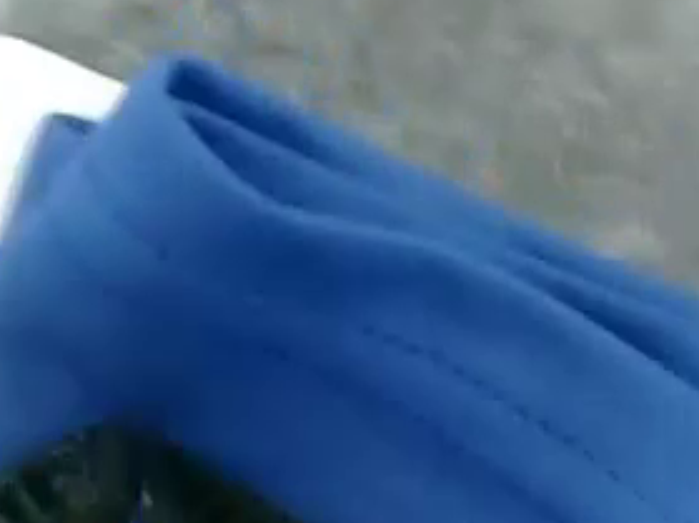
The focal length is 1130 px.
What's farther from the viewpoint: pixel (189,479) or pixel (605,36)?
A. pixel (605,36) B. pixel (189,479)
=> A.
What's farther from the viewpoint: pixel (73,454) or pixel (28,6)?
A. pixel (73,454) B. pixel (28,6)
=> B.
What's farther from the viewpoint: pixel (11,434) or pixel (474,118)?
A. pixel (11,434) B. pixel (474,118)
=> B.
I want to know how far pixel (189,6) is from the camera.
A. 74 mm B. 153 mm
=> B.
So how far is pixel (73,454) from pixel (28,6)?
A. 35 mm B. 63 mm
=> B.
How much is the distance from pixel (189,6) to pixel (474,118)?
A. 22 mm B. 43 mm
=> B.
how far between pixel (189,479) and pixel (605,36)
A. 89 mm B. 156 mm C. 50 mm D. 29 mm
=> A.
